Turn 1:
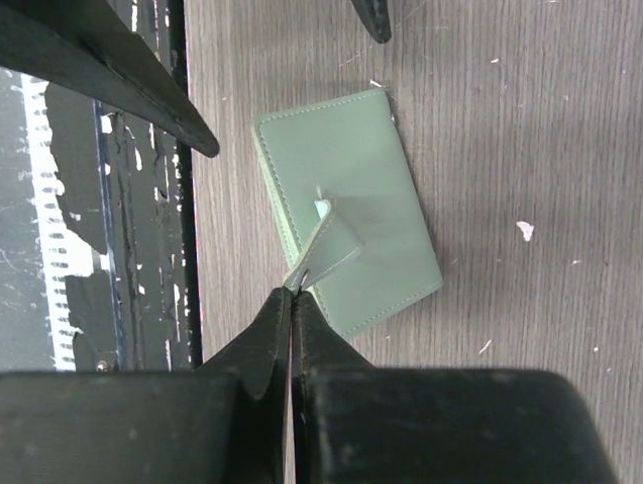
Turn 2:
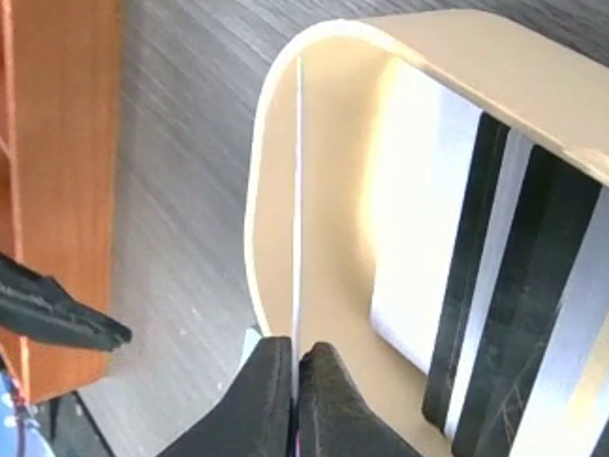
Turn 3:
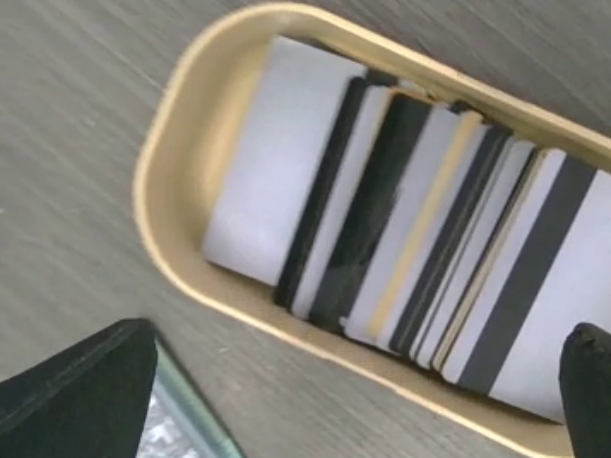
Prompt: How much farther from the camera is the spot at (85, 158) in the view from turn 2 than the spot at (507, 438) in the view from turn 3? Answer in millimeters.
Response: 150mm

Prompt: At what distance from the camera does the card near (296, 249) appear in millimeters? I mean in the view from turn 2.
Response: about 216mm

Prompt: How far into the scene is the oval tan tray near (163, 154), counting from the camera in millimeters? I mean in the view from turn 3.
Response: about 255mm

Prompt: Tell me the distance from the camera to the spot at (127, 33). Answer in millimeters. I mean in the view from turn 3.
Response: about 290mm

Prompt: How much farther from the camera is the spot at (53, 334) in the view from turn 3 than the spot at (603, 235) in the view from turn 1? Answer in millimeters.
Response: 94mm

